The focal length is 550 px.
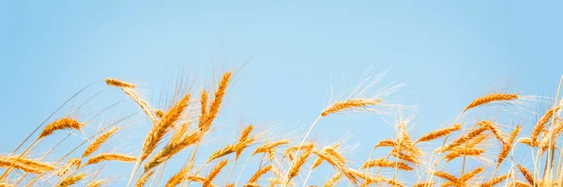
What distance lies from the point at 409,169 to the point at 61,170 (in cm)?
230

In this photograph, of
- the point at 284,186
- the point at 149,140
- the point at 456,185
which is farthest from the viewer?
the point at 456,185

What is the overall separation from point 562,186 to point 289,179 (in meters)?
1.66

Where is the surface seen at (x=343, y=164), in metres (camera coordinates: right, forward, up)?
(0.36, 3.22, -0.42)

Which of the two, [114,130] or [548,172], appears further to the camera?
[114,130]

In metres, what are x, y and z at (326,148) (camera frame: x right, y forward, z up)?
(0.30, 3.70, -0.36)

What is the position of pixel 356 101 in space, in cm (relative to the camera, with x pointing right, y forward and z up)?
(45, 332, -5)

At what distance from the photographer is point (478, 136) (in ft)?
11.7

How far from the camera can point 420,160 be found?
372cm

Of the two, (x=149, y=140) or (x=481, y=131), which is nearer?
(x=149, y=140)

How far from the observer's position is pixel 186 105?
2311mm

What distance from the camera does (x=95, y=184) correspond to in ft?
10.0

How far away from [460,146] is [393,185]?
517mm

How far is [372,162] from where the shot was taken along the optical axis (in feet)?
13.3

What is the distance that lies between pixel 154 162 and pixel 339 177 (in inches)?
83.3

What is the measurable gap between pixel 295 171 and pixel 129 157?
1.01m

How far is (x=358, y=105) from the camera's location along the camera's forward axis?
3.32 meters

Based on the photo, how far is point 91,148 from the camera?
119 inches

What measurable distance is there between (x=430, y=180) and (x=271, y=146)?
3.46ft

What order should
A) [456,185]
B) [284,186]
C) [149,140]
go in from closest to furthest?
[149,140] < [284,186] < [456,185]

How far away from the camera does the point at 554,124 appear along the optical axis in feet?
8.29

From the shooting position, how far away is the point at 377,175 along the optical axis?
152 inches

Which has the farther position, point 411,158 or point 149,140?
point 411,158
